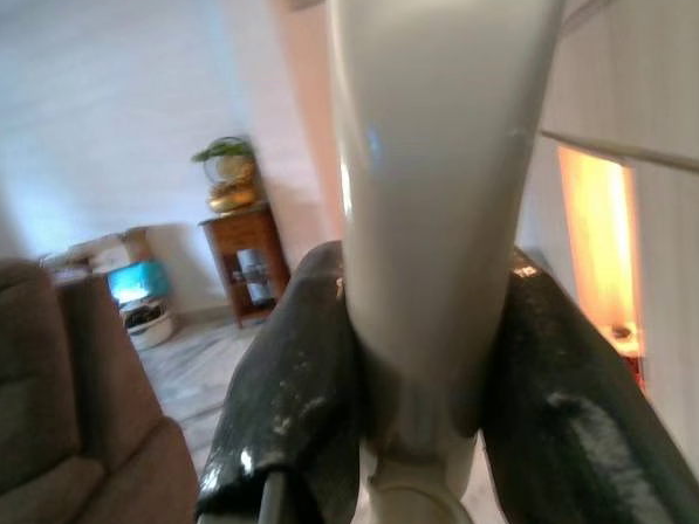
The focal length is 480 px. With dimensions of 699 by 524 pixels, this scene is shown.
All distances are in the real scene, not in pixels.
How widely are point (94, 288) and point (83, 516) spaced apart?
444 millimetres

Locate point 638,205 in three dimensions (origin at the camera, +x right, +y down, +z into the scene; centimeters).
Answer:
(66.1, -13.0, 107.3)

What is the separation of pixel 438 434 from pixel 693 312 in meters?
1.034

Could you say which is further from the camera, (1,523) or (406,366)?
(1,523)

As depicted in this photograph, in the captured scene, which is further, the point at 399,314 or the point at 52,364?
the point at 52,364

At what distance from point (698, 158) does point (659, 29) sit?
0.260 metres

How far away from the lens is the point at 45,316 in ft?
3.036

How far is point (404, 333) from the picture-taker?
61mm

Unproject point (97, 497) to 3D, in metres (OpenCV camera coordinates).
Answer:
(-0.488, 0.458, 0.924)

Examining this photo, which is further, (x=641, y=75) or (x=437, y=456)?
(x=641, y=75)

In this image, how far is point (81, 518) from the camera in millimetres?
889

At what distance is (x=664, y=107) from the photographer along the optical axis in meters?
0.895

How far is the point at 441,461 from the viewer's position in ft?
0.224

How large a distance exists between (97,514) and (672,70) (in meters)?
1.354

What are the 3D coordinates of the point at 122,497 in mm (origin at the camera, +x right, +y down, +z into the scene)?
(-459, 476, 961)

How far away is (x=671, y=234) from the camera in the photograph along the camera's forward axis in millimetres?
923

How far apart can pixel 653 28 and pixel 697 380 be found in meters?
0.679

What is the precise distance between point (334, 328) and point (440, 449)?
0.024 m

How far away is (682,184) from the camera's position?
0.863m

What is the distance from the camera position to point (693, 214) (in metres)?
0.843

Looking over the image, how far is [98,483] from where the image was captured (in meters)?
0.940
